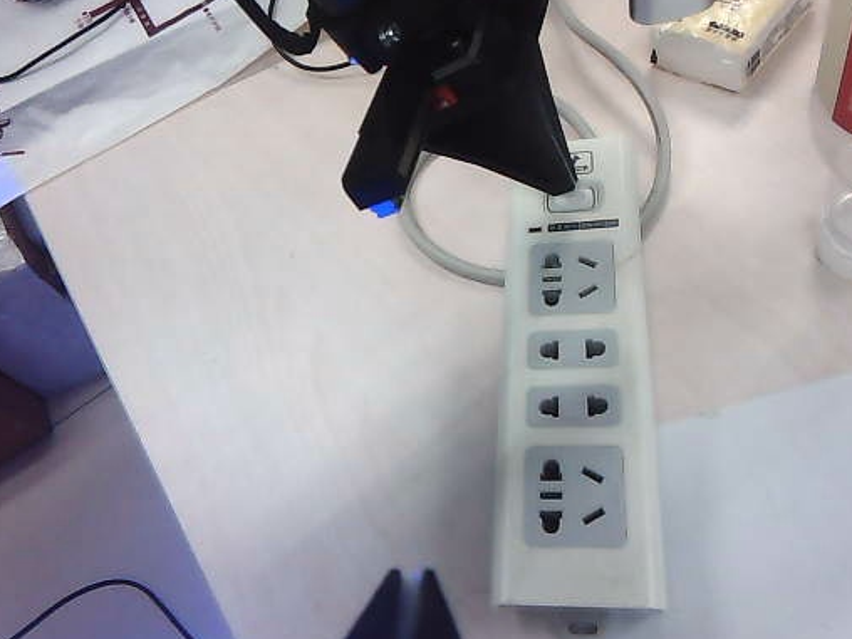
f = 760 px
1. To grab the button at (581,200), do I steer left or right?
Right, as far as I can tell.
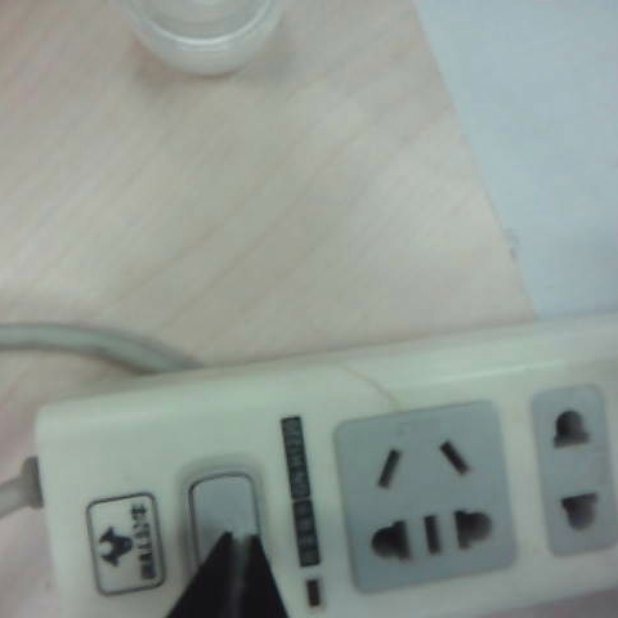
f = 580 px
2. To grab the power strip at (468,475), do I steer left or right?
Right, as far as I can tell.
